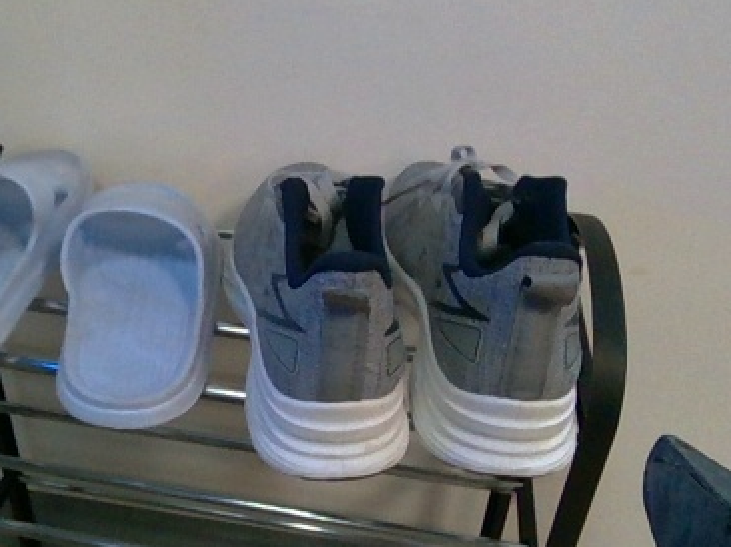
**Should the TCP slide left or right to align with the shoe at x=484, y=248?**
Easy: right.

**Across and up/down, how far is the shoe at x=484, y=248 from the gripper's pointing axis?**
Shift 10.4 cm right and 11.2 cm down.

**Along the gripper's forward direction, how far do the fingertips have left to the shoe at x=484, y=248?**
About 26.6 cm.

